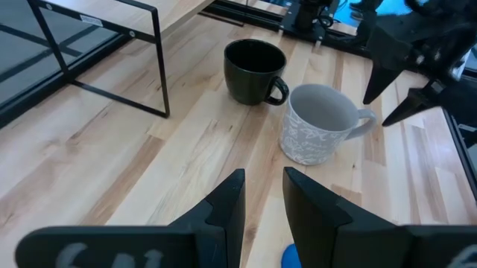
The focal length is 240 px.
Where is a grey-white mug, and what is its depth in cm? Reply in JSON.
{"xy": [323, 115], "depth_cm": 40.3}
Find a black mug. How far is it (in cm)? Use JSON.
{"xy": [256, 59], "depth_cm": 47.5}
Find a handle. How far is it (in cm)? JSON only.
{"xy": [279, 83], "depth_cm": 41.6}
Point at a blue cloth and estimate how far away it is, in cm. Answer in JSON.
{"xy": [291, 255], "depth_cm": 29.1}
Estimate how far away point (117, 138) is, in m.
0.374
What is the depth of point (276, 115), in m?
0.458
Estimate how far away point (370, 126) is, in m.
0.369
